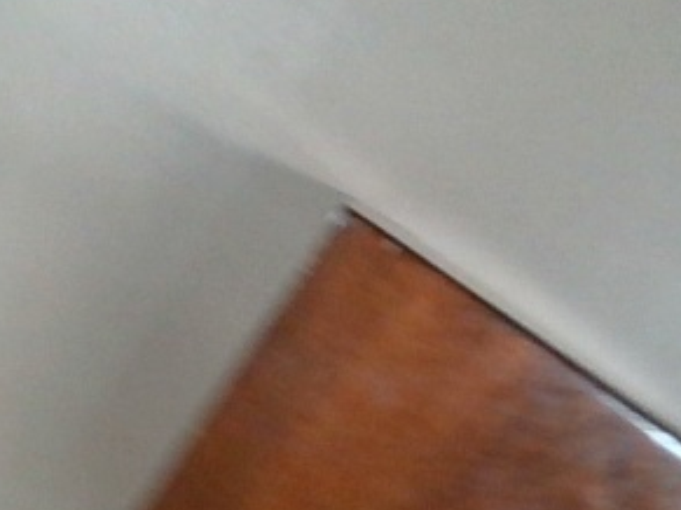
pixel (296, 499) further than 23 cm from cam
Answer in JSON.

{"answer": true}

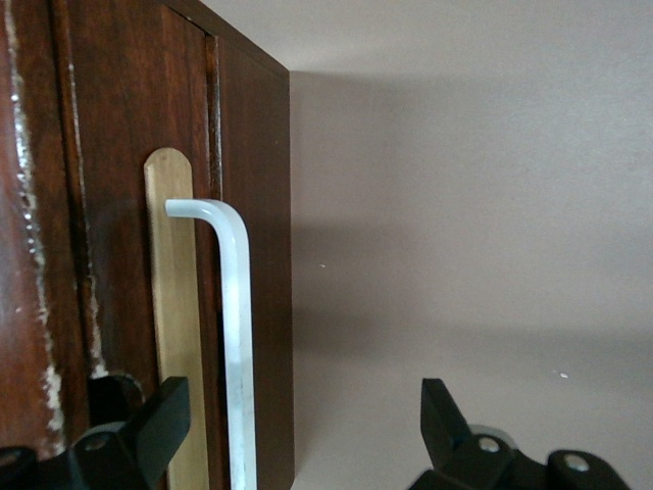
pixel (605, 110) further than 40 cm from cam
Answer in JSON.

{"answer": false}

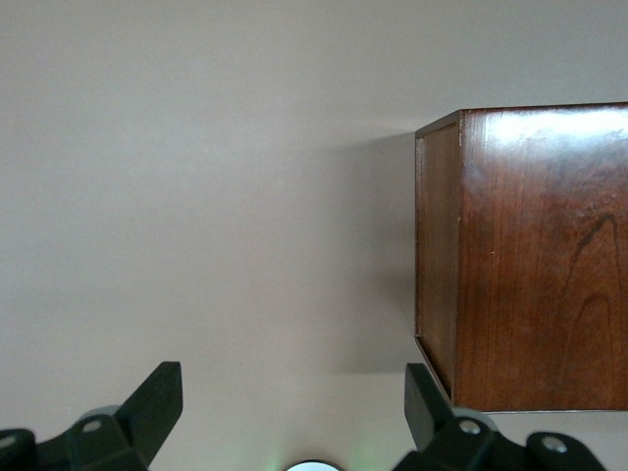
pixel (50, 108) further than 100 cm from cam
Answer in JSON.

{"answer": false}

